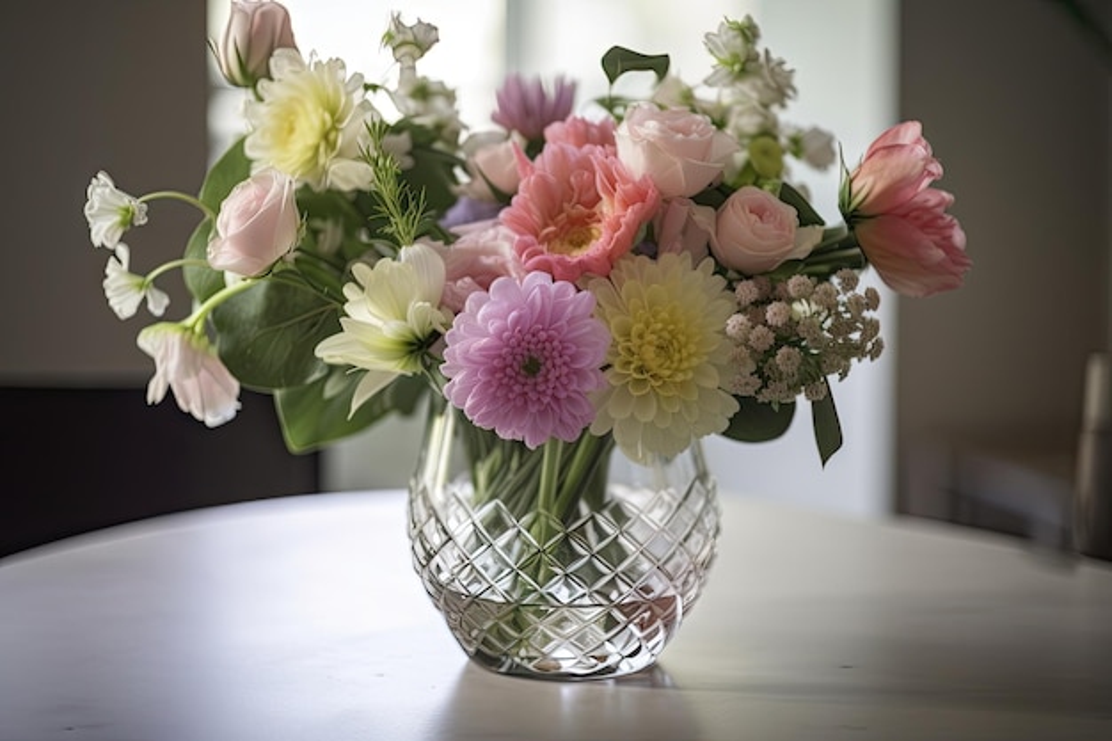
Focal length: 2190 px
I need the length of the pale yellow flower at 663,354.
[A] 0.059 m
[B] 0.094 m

B

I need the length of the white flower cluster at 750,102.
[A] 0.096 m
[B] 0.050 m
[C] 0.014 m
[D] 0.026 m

A

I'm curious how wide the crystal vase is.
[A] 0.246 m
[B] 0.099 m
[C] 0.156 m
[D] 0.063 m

C

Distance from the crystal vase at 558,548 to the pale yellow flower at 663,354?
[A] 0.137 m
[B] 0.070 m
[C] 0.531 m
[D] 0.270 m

A

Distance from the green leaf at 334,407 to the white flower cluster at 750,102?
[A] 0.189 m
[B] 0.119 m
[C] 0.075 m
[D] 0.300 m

D

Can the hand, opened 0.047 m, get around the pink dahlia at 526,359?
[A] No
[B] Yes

A

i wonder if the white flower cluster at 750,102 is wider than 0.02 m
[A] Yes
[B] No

A

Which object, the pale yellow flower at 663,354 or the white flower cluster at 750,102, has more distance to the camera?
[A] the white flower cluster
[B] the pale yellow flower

A

